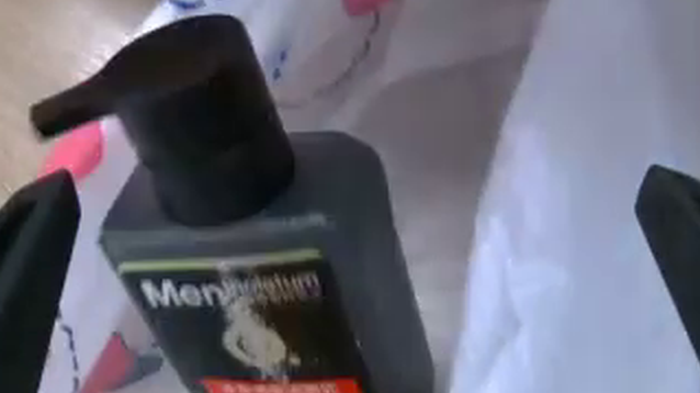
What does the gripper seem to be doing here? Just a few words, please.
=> Reaching for a pump bottle
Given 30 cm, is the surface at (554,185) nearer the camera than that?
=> Yes
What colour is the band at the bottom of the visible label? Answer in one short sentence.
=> The band is red.
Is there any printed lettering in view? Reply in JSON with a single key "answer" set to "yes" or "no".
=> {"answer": "yes"}
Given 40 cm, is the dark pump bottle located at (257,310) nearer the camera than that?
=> Yes
